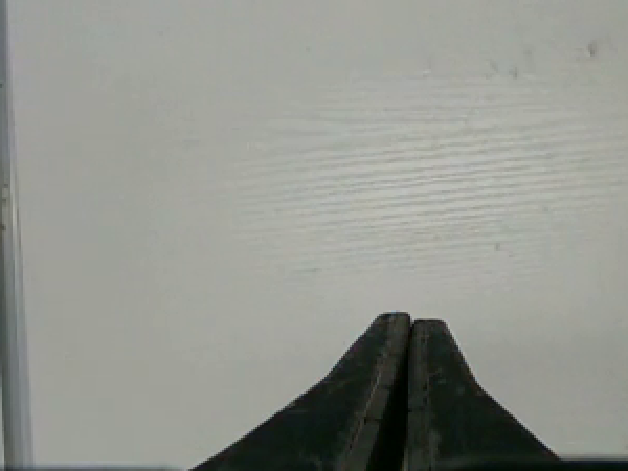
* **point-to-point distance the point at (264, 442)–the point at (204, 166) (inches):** 12.4
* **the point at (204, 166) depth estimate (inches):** 15.6
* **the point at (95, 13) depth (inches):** 16.1
